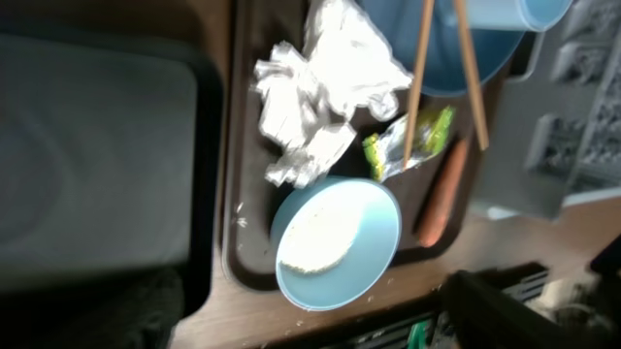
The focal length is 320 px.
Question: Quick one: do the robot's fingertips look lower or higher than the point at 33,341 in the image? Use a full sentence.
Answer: In the image, the robot's fingertips appear higher than the point at 33,341.

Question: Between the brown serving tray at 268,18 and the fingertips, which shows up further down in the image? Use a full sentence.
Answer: The fingertips are further down in the image.

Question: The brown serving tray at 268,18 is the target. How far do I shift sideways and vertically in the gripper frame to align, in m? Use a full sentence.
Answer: Aligning the claw with the brown serving tray at 268,18 in the gripper's frame takes 0.032 m to the left and 0.074 m up.

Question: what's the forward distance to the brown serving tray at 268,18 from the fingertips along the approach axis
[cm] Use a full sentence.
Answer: The axial distance from the jaws to the brown serving tray at 268,18 is 18.2 cm.

